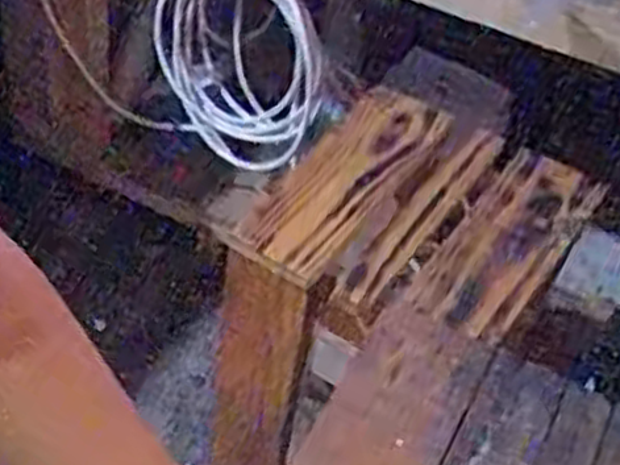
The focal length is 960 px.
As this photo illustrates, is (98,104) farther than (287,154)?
Yes

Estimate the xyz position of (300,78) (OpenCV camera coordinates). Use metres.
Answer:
(-0.014, -0.200, 1.277)

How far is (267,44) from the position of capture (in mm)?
1276

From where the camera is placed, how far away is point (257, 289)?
95.0 cm

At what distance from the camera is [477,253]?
3.484ft

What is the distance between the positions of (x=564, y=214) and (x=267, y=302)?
322mm

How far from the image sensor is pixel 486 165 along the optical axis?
3.464 ft

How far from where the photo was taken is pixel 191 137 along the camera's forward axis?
1.43 m

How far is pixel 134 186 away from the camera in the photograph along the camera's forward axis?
1.55 m

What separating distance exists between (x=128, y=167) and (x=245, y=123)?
10.28 inches

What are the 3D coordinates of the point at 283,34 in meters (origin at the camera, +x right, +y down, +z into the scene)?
(-0.036, -0.250, 1.246)

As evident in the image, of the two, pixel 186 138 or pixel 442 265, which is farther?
pixel 186 138

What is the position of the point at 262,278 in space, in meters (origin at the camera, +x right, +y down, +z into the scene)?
(-0.047, 0.045, 0.944)

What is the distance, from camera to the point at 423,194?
1.10 metres

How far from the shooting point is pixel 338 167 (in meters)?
1.09

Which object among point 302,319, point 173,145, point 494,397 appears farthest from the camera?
point 173,145

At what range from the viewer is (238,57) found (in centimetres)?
131.9

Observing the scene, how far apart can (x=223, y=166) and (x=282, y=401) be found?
1.871ft

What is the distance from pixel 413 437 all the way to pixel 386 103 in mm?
519

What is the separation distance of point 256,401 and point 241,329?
8.2cm

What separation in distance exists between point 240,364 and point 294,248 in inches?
5.70

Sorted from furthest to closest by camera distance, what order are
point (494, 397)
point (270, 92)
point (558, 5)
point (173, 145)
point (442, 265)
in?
point (173, 145)
point (270, 92)
point (558, 5)
point (442, 265)
point (494, 397)

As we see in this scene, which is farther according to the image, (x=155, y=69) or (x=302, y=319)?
(x=155, y=69)
